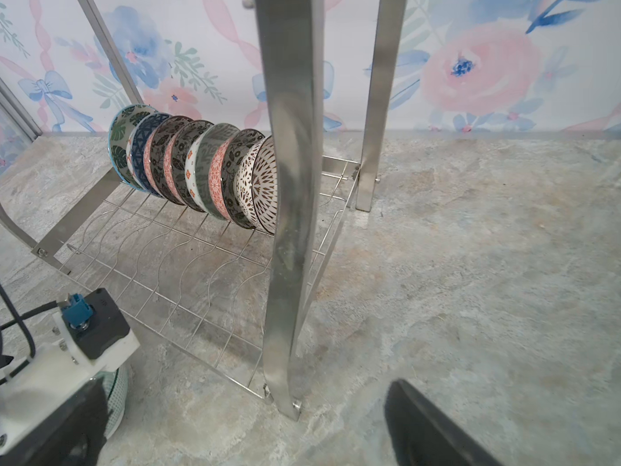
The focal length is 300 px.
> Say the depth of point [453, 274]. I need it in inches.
15.3 inches
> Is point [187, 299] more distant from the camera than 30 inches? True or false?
False
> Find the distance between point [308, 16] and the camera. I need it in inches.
3.4 inches
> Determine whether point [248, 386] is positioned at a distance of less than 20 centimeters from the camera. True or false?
False
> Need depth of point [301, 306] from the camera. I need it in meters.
0.172 meters
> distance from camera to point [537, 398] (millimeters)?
318 millimeters
